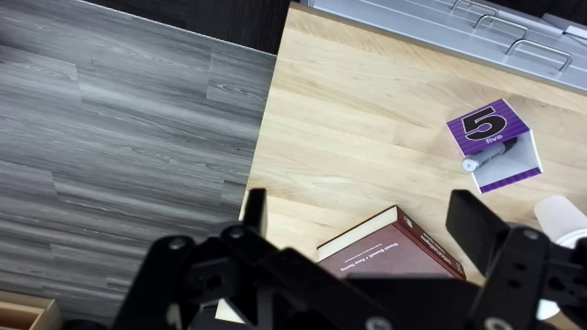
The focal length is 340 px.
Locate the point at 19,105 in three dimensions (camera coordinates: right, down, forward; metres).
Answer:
(-1.248, -0.274, 1.524)

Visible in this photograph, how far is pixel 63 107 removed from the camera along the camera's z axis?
1523 mm

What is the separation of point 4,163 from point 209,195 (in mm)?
1063

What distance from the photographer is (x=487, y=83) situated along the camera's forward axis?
459 millimetres

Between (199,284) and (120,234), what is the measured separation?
227.6cm

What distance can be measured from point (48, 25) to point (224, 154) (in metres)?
0.85

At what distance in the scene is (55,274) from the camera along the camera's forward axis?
240.2 cm

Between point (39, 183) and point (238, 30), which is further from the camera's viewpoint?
point (39, 183)

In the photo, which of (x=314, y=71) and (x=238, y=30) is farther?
(x=238, y=30)

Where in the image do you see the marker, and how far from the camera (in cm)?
(488, 156), 43.5 cm

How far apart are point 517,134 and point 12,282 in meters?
3.26

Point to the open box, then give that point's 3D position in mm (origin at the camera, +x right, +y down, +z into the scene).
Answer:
(486, 126), at (255, -53, 451)

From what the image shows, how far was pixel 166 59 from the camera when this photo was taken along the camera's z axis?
1352mm

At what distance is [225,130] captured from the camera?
61.31 inches

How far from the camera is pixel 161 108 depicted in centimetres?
149.8

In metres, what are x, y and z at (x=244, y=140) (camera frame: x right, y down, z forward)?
(-0.241, -0.118, 1.590)

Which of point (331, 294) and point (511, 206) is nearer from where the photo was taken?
point (331, 294)

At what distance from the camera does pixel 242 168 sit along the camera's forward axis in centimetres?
170.0

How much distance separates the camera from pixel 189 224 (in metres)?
2.00
